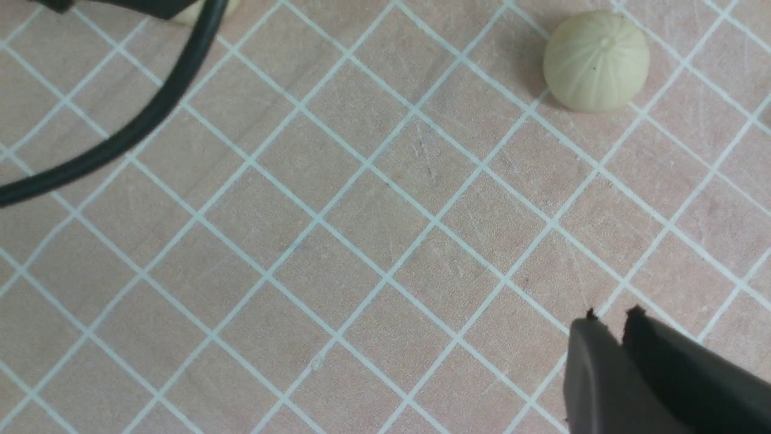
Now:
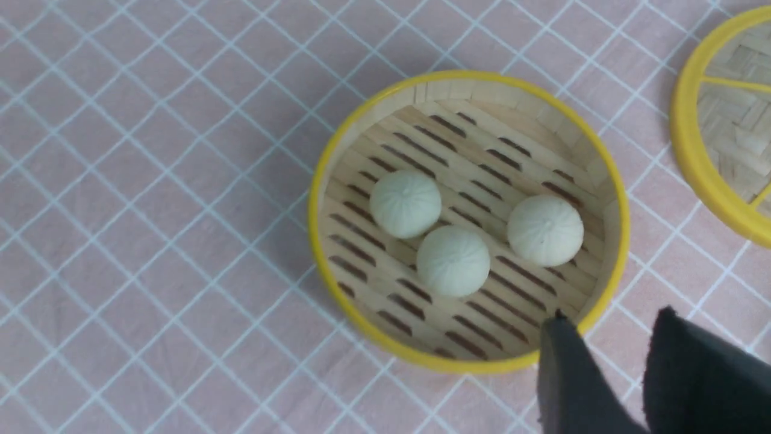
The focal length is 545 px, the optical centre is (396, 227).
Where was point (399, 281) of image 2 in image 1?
out of view
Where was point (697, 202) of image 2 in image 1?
out of view
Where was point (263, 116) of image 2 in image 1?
out of view
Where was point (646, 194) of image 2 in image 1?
out of view
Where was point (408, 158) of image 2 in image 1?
out of view
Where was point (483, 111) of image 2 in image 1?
out of view
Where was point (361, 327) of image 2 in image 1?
out of view
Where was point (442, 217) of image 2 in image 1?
out of view
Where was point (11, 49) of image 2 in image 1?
out of view
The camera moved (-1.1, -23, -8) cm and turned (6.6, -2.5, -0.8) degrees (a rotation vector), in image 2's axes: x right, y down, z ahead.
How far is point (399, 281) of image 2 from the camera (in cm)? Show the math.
Same point in image 1: out of view, so can't triangulate
Estimated depth ≈ 40.5 cm
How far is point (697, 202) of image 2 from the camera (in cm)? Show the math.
Same point in image 1: out of view, so can't triangulate
Estimated depth ≈ 44.6 cm
